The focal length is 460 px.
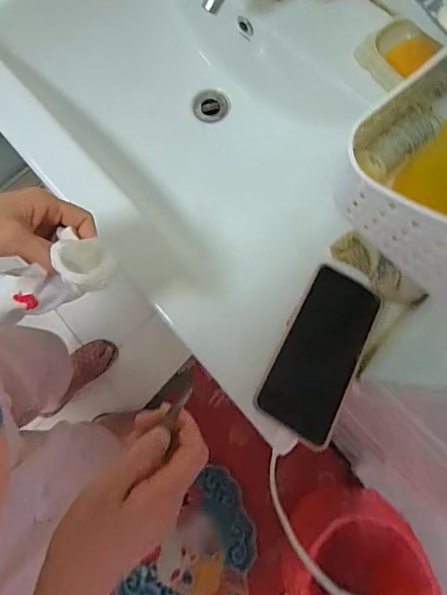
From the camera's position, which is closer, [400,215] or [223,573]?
[400,215]

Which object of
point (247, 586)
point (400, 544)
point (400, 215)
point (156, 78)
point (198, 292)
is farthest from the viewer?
point (247, 586)

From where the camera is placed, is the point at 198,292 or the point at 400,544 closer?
the point at 198,292

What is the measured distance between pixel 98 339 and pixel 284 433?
2.825ft

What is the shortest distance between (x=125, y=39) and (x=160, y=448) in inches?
23.33

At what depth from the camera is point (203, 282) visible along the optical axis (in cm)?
53.5

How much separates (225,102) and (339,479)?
938mm

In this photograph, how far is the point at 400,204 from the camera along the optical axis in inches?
9.99

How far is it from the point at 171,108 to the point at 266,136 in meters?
0.171

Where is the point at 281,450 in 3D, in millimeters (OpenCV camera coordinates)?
(52, 126, 505)

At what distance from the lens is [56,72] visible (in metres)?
0.647

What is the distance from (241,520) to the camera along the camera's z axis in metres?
1.212

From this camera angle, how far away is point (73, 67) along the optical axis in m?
0.650

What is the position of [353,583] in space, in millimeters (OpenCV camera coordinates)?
(235, 481, 1074)

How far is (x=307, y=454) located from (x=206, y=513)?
0.277 m

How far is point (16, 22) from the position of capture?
0.586 m

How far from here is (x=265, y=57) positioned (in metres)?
0.649

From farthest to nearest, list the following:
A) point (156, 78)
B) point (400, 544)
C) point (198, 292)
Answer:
point (400, 544)
point (156, 78)
point (198, 292)

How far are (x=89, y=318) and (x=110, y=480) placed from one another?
95.6cm

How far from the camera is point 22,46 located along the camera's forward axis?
608mm

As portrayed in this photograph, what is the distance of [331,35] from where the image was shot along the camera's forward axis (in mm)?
584

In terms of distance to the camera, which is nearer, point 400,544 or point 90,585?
point 90,585

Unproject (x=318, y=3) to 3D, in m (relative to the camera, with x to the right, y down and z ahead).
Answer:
(0.138, -0.421, 0.563)
